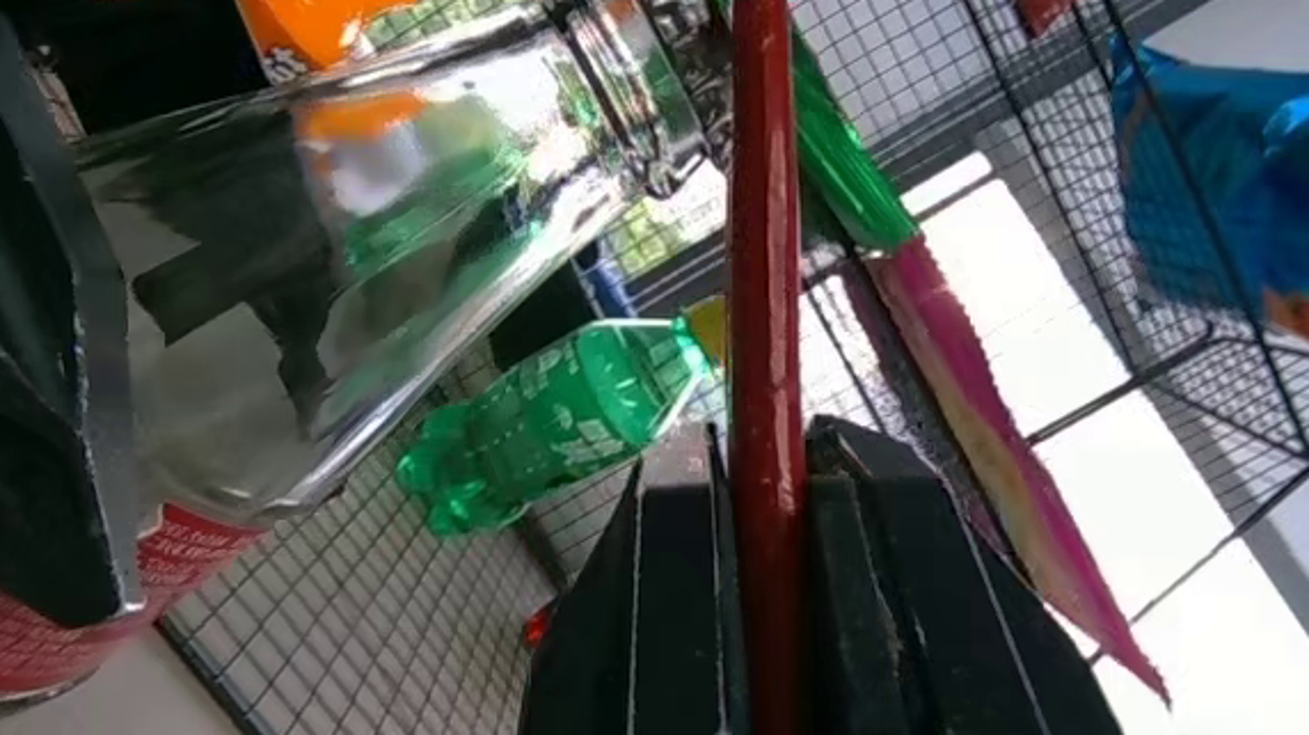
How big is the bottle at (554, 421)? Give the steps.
Physical size ≈ 14.2 cm
Endpoints: (421, 497), (700, 339)
Apparent size = √((700 − 421)² + (497 − 339)²) = 321 px
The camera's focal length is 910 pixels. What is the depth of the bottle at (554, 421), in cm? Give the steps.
Depth = focal length × physical size ÷ apparent size = 910 × 14.2 ÷ 321 = 40.3 cm
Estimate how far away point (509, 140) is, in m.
0.116
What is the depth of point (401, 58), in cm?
11.8
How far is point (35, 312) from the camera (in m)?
0.072
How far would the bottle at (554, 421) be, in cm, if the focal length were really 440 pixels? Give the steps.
Depth = focal length × physical size ÷ apparent size = 440 × 14.2 ÷ 321 = 19.5 cm
